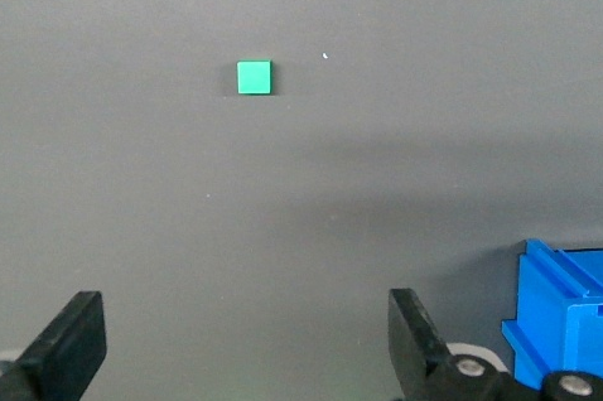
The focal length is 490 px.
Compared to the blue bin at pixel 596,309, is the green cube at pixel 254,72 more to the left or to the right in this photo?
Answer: Left
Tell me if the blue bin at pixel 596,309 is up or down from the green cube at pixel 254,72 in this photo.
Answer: Down
